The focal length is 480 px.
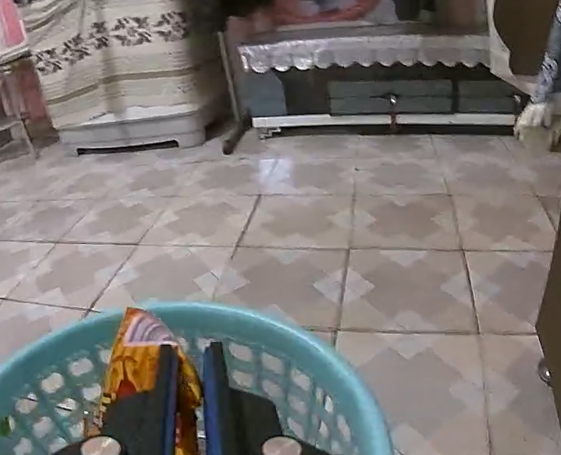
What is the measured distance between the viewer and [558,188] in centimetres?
141.2

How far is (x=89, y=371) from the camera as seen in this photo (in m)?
0.31

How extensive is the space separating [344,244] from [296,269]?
6.46 inches

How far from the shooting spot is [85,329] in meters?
0.30

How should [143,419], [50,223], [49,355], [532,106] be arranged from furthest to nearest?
[50,223] > [532,106] > [49,355] > [143,419]

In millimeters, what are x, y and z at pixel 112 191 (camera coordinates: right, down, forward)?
(-629, -139, 1735)

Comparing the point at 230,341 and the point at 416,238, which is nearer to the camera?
the point at 230,341

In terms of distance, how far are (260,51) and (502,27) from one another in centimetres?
95.2

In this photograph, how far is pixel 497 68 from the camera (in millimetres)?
1494

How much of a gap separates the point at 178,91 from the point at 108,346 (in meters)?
1.75

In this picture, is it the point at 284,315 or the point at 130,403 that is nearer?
the point at 130,403

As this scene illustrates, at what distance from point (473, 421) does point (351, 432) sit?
25.36 inches

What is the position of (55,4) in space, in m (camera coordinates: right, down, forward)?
(-0.918, -0.970, 1.729)

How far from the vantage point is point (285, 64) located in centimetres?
185.0

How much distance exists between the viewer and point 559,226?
700mm

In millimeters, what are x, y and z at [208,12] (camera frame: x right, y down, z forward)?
(-234, -777, 1603)

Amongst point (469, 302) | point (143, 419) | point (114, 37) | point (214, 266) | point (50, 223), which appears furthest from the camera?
point (114, 37)

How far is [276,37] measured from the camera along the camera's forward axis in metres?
1.89

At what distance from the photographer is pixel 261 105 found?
198.2 centimetres

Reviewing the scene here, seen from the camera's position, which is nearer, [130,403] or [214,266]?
[130,403]

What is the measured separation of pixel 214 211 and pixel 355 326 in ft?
2.22

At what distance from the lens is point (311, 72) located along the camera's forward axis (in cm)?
186.6

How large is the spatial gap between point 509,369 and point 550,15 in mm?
1168
